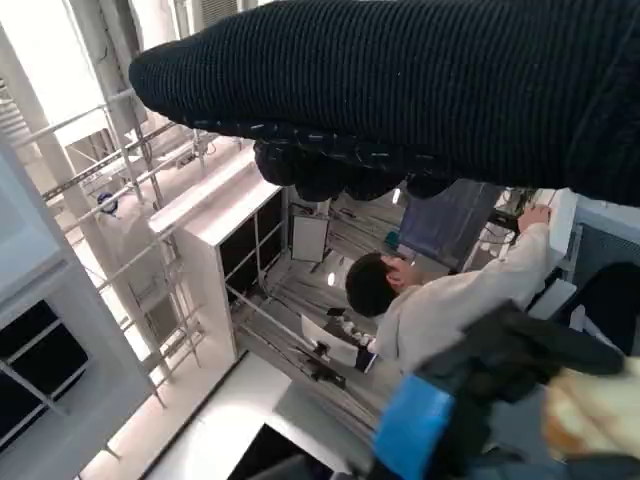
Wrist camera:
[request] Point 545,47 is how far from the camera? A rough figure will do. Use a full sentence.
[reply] Measured from the camera, point 545,47 is 63 millimeters away.
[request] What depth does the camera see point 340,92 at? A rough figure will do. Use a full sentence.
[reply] In this image, the depth of point 340,92 is roughly 77 millimeters.
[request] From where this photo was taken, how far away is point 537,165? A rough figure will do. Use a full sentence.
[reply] The depth at point 537,165 is 71 millimeters.
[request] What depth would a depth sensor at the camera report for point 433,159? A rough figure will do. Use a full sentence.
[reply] Point 433,159 has a depth from the camera of 79 millimeters.
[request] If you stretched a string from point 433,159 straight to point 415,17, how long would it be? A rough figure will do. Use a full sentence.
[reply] The distance separating point 433,159 and point 415,17 is roughly 26 millimeters.
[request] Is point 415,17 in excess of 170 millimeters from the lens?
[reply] nope
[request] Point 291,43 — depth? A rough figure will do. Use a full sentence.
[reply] From the look of it, point 291,43 is 78 millimeters from the camera.
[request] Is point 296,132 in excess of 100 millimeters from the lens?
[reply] nope
